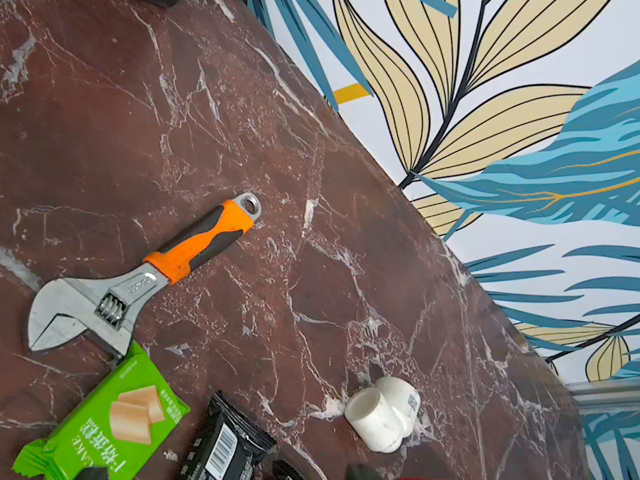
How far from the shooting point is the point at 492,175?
588 millimetres

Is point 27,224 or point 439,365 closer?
point 27,224

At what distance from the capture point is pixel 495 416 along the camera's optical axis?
0.566 m

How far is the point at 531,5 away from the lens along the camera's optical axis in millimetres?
454

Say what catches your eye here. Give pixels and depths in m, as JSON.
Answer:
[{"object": "green packet", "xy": [107, 423], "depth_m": 0.193}]

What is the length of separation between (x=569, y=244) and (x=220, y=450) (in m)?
0.570

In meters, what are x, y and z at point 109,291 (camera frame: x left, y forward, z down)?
(0.121, 0.219, 0.028)

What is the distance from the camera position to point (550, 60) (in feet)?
1.600

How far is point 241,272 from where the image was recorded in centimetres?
31.7

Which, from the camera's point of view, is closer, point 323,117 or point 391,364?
point 391,364

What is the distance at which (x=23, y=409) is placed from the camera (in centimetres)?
17.5

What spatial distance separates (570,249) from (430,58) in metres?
0.329

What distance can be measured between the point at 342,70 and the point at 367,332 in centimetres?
28.2

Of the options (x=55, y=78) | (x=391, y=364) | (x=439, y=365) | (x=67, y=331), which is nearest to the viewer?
(x=67, y=331)

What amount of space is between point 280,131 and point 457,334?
325 mm

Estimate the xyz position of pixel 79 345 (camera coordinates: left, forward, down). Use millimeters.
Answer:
(132, 206, 54)

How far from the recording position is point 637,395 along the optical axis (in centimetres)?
81.9

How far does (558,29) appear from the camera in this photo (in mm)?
468
